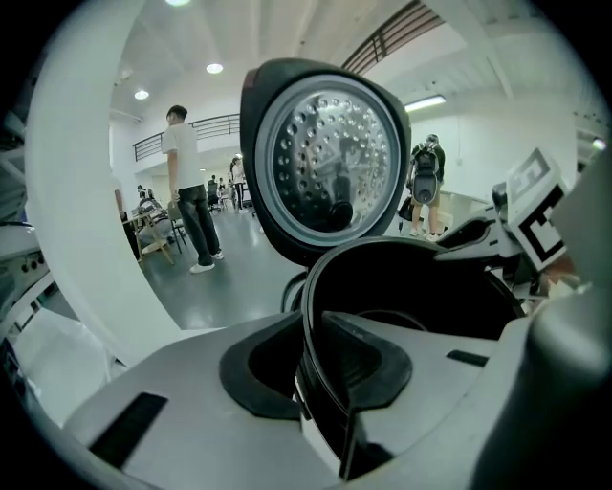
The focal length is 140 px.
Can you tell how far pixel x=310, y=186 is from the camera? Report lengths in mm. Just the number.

173

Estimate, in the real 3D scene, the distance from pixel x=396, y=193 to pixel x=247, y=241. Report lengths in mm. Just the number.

2221

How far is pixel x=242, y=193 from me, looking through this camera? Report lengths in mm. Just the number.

3974

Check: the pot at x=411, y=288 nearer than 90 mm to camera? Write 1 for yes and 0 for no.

0

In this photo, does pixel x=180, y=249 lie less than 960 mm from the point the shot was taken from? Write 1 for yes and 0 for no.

0

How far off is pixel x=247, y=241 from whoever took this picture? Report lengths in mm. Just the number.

2144

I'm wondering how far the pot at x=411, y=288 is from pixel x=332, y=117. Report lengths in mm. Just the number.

250

